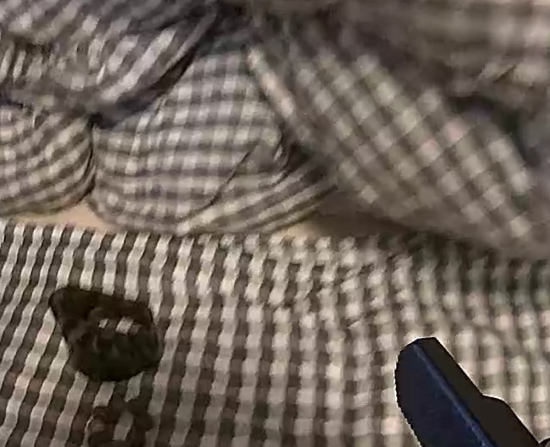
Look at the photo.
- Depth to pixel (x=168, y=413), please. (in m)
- 0.31 m.
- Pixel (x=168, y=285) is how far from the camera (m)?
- 0.38 m.
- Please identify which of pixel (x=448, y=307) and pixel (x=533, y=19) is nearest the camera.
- Pixel (x=533, y=19).
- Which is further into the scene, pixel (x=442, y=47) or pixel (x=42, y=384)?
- Pixel (x=42, y=384).
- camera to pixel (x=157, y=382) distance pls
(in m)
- 0.32 m.
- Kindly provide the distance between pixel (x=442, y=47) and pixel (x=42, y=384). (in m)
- 0.31 m.
